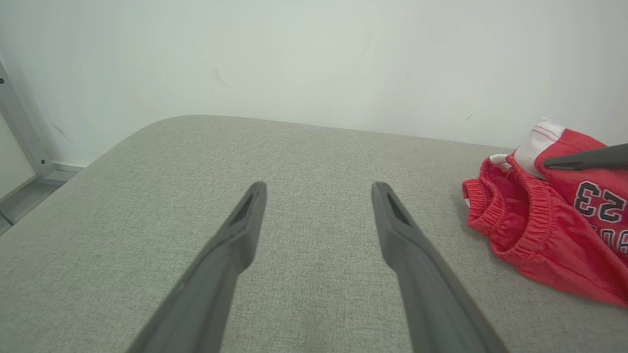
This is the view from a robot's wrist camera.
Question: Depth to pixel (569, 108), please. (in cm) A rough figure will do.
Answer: Approximately 57 cm

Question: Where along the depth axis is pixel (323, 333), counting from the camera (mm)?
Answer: Approximately 177 mm

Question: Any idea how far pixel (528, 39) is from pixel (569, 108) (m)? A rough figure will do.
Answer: Approximately 0.21 m

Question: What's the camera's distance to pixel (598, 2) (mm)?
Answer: Approximately 467 mm

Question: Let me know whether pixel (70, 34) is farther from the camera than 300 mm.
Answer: Yes

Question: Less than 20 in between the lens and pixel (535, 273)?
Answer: Yes

